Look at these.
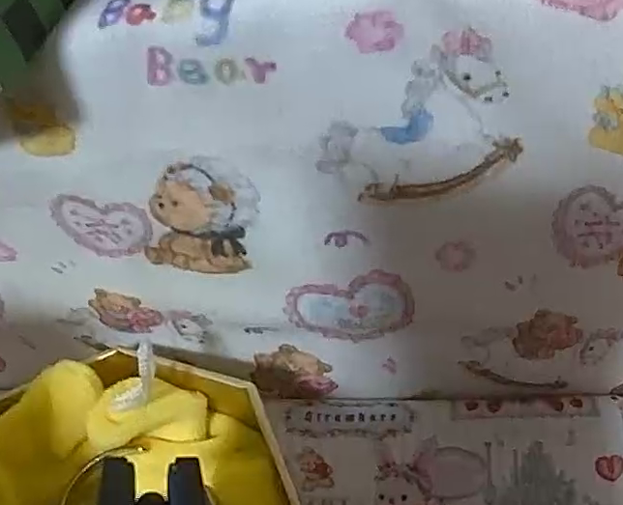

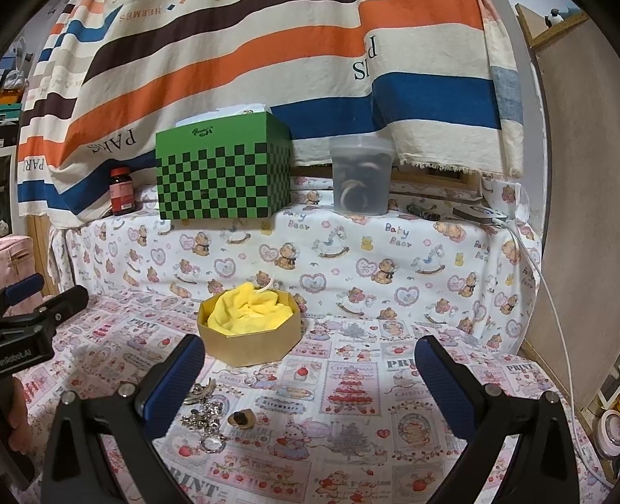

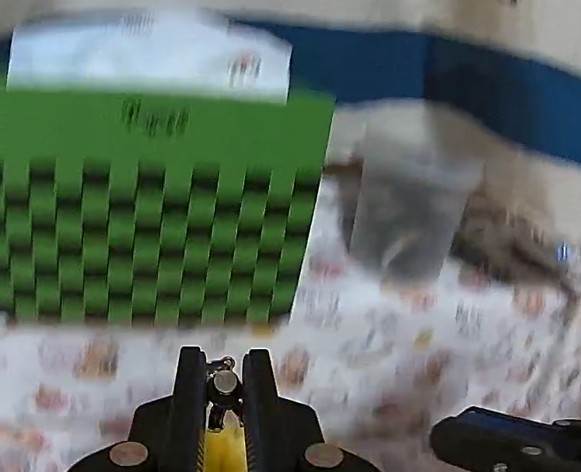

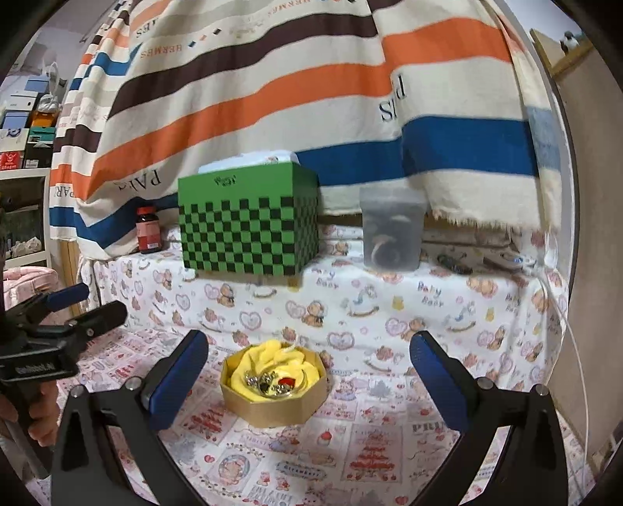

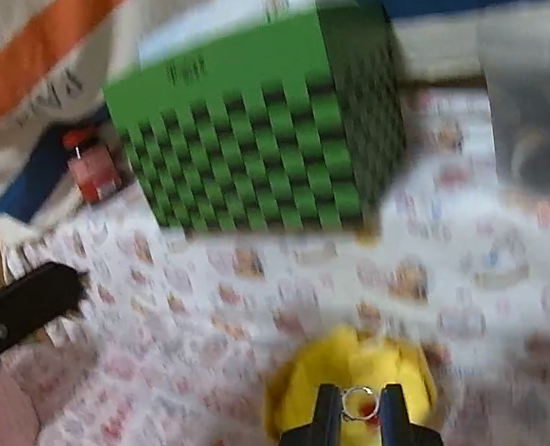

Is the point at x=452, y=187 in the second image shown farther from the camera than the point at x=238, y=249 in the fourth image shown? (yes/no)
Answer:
Yes.
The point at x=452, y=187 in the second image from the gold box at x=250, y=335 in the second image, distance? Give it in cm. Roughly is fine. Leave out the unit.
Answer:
42
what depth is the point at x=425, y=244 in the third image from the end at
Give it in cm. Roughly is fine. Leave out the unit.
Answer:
34
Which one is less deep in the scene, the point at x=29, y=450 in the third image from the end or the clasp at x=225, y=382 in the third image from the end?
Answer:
clasp at x=225, y=382 in the third image from the end
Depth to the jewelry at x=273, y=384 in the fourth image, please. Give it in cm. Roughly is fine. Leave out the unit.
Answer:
26
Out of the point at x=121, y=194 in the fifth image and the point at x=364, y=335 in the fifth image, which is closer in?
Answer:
point at x=364, y=335 in the fifth image
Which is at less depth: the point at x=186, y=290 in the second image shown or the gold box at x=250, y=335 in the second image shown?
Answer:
gold box at x=250, y=335 in the second image shown
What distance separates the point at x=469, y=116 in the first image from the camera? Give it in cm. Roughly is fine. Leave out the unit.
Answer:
12
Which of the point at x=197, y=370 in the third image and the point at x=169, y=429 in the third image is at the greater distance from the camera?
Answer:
point at x=197, y=370 in the third image
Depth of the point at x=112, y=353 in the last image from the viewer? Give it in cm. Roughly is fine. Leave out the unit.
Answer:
44
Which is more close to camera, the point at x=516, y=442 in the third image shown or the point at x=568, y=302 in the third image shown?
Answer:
point at x=516, y=442 in the third image shown
